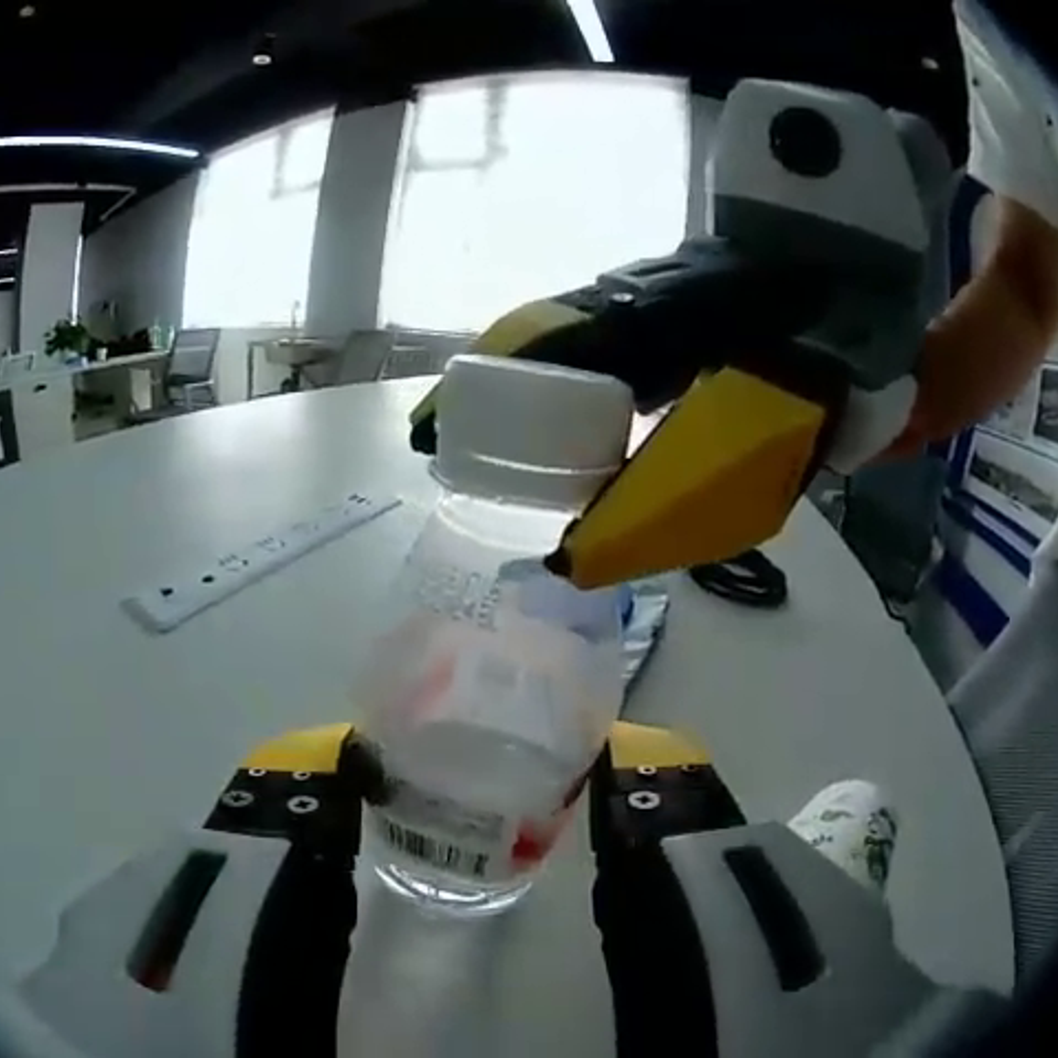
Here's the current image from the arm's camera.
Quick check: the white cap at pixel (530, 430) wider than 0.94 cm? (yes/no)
yes
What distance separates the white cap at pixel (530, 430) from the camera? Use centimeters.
6.3 cm from the camera.
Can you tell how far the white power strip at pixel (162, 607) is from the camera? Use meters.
It's roughly 0.259 m from the lens.
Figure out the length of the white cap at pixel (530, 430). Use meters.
Best guess, 0.030 m.
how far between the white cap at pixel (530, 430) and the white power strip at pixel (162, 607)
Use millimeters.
303 mm
